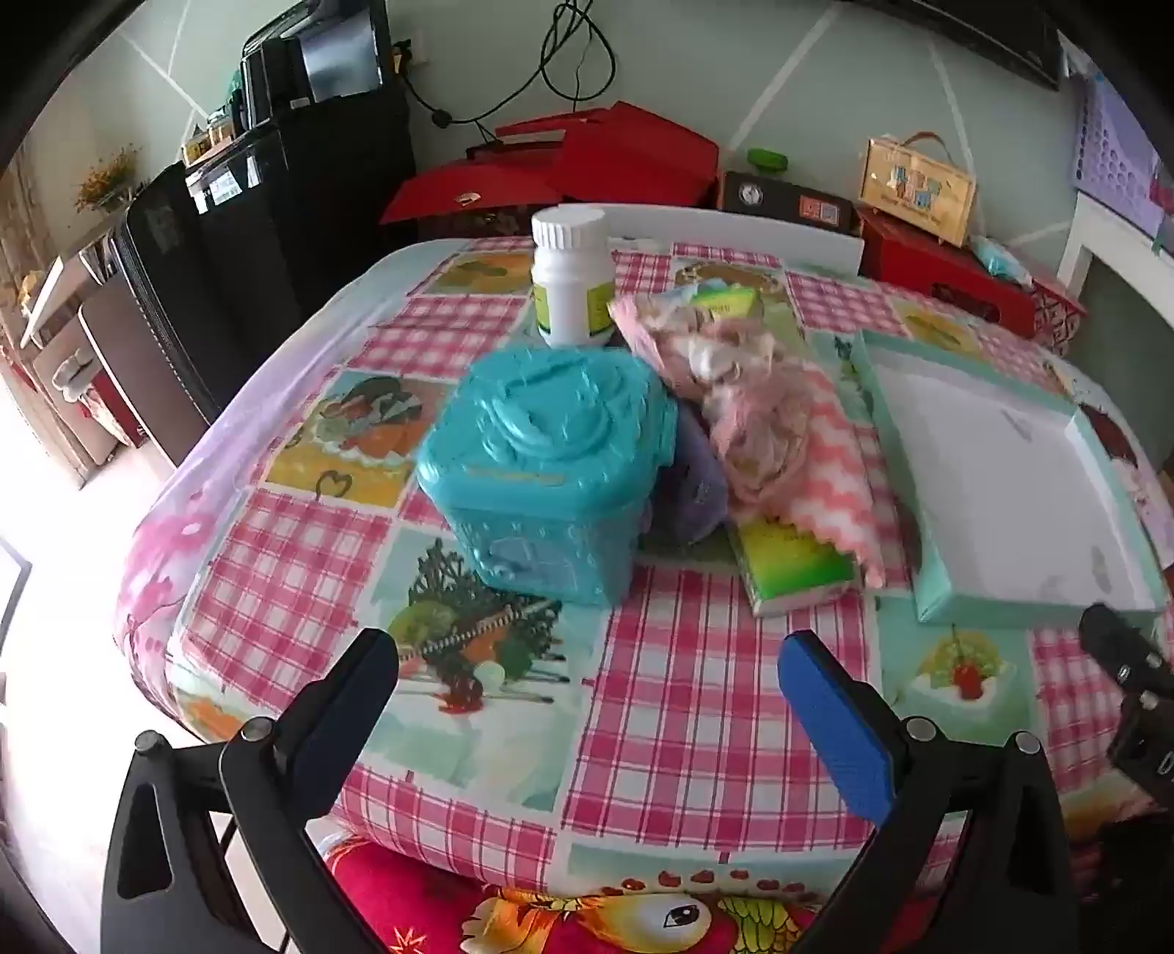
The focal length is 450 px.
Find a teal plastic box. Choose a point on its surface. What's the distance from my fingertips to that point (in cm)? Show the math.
Where the fingertips would meet: pixel (584, 622), depth ≈ 13.1 cm
Teal plastic box: pixel (544, 455), depth ≈ 13.5 cm
Ahead = object depth - fingertip depth = 13.5 - 13.1 = 0.4 cm
Right of the fingertips ≈ -1.2 cm
Down from the fingertips ≈ -5.0 cm
Distance = √(ahead² + right² + down²) = √(0.4² + (-1.2)² + (-5.0)²) = 5.2 cm
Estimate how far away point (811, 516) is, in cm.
17.0
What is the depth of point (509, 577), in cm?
18.2
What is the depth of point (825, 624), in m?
0.179
